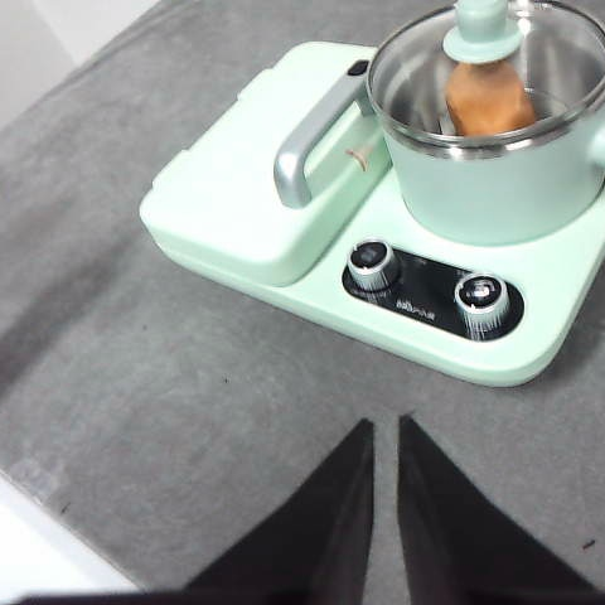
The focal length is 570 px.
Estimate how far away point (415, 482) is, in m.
0.09
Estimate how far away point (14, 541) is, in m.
0.41
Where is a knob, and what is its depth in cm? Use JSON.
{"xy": [371, 259], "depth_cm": 38.7}
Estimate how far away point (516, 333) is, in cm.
35.0
